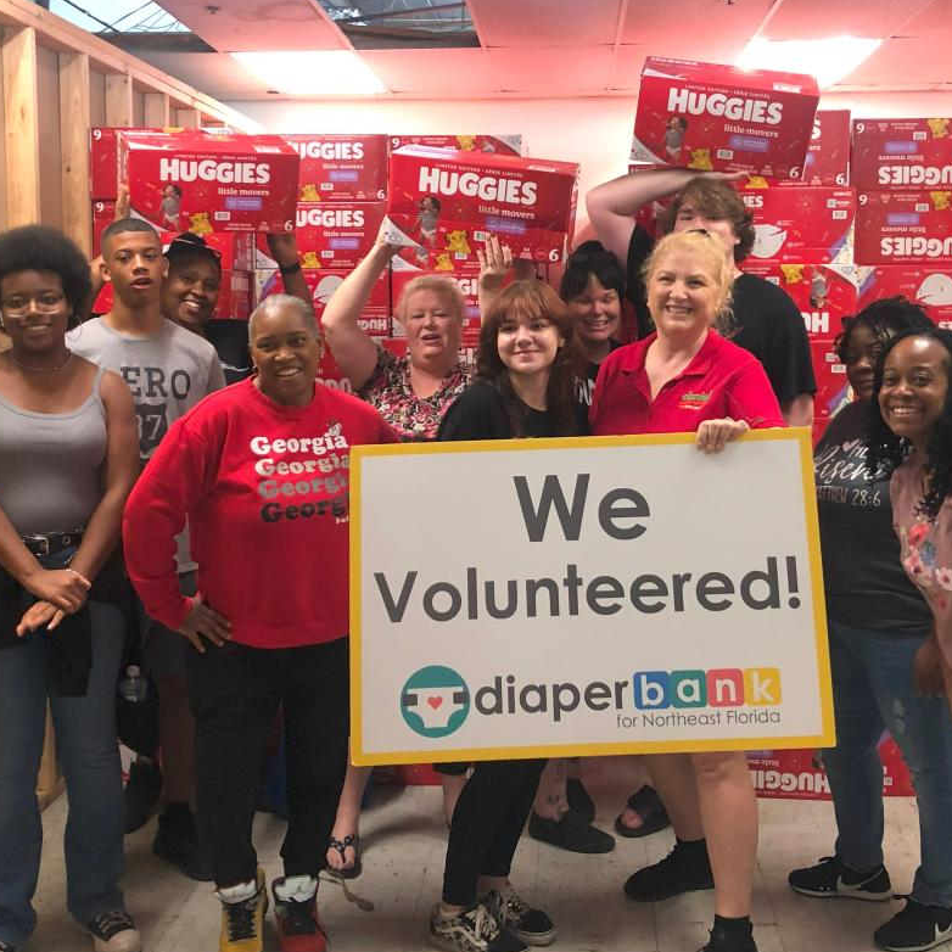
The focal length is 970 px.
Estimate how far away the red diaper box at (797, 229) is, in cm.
292.6
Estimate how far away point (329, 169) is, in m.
3.188
